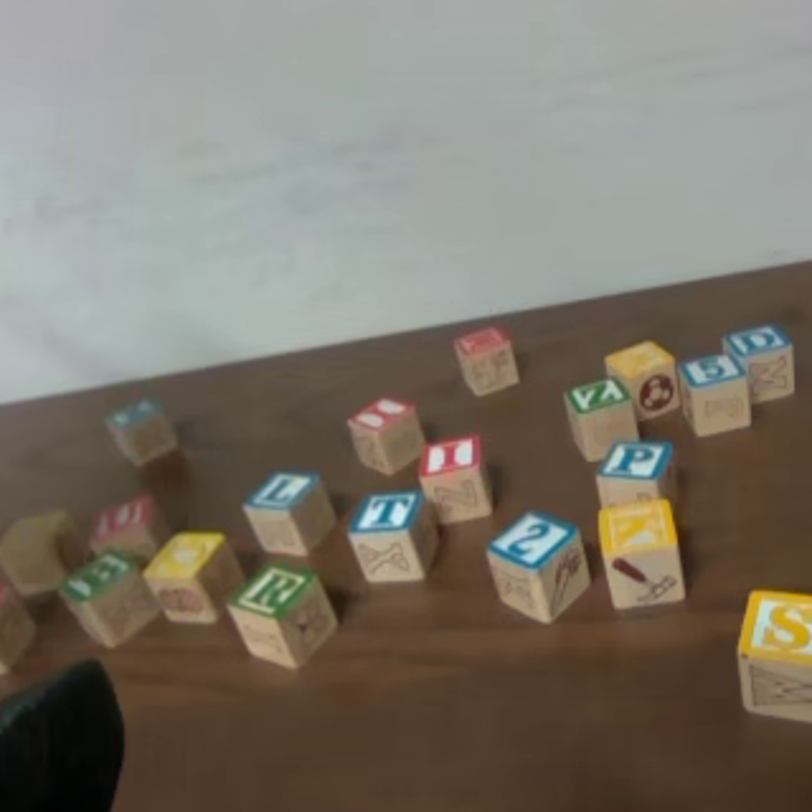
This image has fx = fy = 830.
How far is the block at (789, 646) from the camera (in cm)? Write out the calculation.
Physical size ≈ 4.1 cm
Edges: (789, 595), (789, 719)
Size in the image = 719 - 595 = 124 px
Distance = focal length · physical size / size in the image = 830 · 4.1 / 124 = 27.4 cm
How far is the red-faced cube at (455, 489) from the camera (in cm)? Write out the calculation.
Physical size ≈ 3.8 cm
Edges: (446, 443), (461, 518)
Size in the image = √((461 - 446)² + (518 - 443)²) = 76 px
Distance = focal length · physical size / size in the image = 830 · 3.8 / 76 = 41.5 cm
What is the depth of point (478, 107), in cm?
55.6
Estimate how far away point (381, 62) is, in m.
0.544
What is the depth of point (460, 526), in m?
0.413
